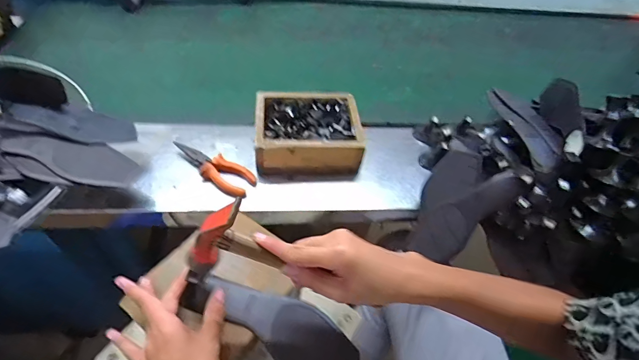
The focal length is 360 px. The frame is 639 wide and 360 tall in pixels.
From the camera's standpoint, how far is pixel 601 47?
117.0 centimetres

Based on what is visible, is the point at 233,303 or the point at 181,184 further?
the point at 181,184

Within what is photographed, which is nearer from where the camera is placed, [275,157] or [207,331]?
[207,331]

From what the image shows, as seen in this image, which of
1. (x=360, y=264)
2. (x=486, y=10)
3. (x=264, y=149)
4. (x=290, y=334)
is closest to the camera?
(x=360, y=264)

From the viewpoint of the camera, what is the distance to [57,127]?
0.527 m

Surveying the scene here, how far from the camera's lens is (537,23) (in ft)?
3.798

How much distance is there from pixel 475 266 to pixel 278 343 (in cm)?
34.3

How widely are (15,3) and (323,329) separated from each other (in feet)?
4.008

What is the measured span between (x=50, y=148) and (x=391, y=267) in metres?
0.488

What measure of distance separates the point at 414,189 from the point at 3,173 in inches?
23.52

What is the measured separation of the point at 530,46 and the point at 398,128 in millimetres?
746

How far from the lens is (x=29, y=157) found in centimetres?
48.6

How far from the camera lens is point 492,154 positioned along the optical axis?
1.929ft

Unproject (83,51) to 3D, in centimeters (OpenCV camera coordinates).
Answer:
(-56.7, -30.8, 86.4)

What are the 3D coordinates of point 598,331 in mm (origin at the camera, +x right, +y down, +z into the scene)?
(256, 139, 335)

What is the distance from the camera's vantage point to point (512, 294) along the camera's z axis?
396 millimetres

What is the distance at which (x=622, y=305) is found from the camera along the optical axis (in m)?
0.319

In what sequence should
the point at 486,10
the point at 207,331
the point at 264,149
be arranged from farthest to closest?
the point at 486,10, the point at 264,149, the point at 207,331

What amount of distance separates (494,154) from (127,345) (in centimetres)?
57.5

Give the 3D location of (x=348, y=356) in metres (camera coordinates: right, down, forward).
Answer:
(0.034, 0.208, 0.428)

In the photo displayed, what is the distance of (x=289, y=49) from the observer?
895 mm

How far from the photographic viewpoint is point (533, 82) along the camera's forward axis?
3.771 feet

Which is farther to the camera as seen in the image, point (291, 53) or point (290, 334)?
point (291, 53)
